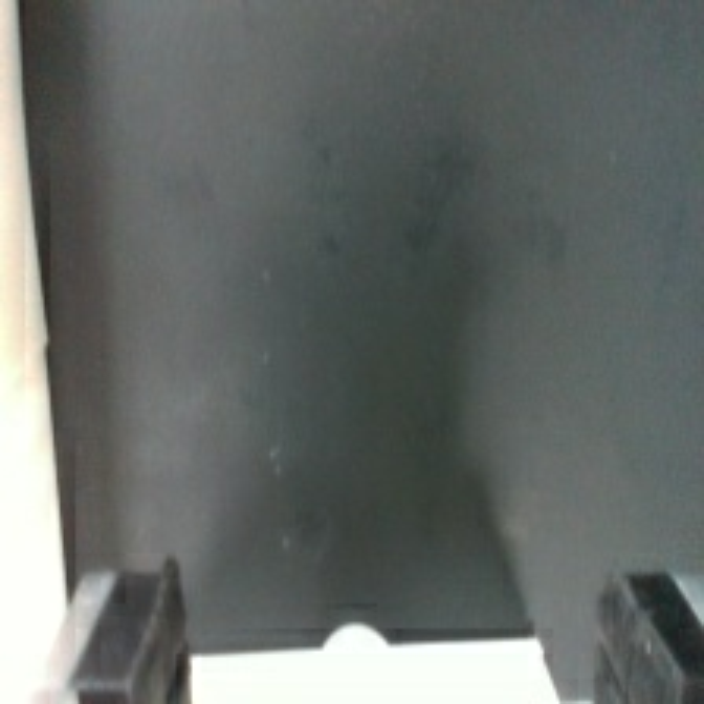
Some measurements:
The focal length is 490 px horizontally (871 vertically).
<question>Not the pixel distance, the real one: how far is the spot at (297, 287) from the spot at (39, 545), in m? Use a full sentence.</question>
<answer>The estimated distance from the spot at (39, 545) to the spot at (297, 287) is 0.073 meters.</answer>
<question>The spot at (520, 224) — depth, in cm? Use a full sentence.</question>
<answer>The spot at (520, 224) appears at a camera distance of 12.9 centimeters.</answer>
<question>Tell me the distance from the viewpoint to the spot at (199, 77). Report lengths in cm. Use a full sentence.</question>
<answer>Relative to the camera, the spot at (199, 77) sits at a depth of 11.7 centimeters.</answer>
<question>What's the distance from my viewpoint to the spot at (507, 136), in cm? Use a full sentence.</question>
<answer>The distance from the camera to the spot at (507, 136) is 12.5 centimeters.</answer>
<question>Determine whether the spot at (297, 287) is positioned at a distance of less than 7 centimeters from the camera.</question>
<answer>No</answer>
